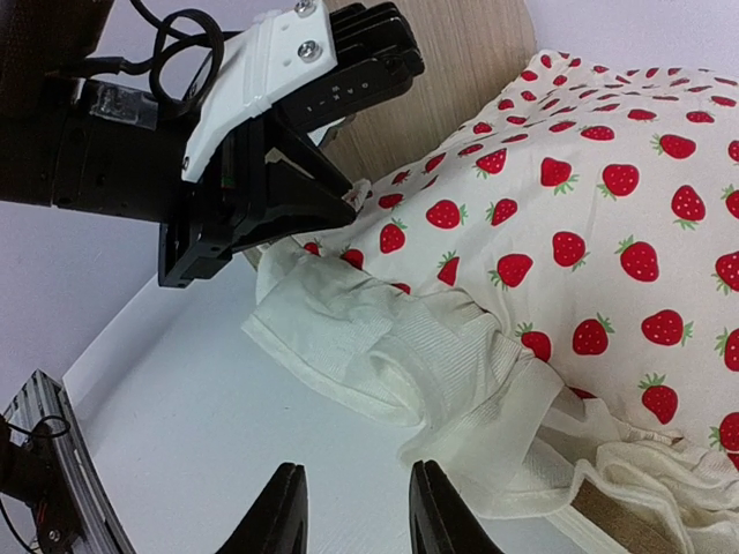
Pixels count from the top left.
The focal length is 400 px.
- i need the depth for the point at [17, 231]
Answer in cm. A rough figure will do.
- 39 centimeters
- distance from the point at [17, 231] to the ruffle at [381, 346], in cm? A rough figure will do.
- 52 centimeters
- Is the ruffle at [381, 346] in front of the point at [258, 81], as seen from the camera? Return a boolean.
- false
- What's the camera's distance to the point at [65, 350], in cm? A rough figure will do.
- 49 centimeters
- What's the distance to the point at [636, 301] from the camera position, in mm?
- 131 millimeters
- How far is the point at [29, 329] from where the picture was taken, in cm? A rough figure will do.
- 44 centimeters
